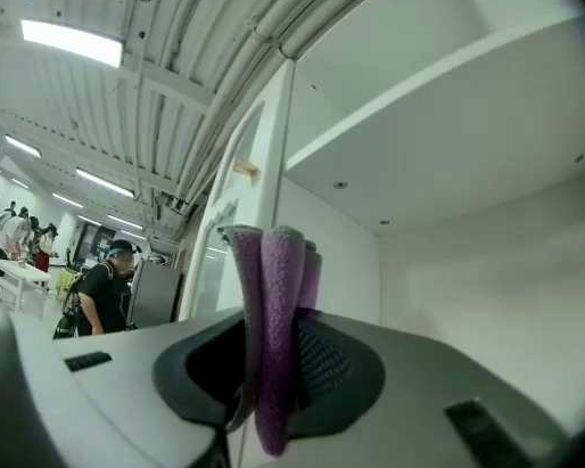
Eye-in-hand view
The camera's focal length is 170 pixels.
Measured from the camera, point (216, 78) is 1011 millimeters away.
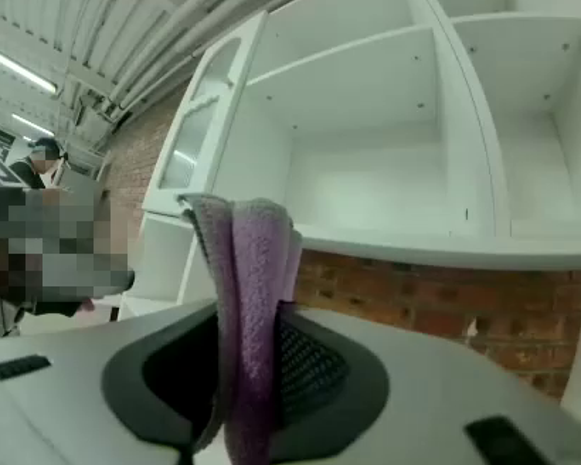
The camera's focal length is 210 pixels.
Measured from the camera, point (268, 372) is 94 millimeters away.
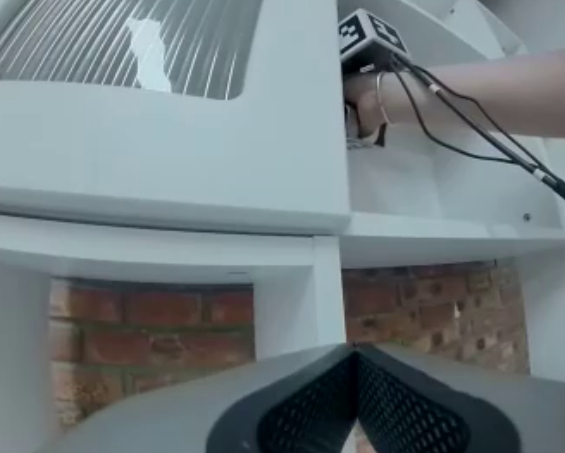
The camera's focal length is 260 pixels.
Measured from the camera, point (274, 190) is 124 millimeters away.
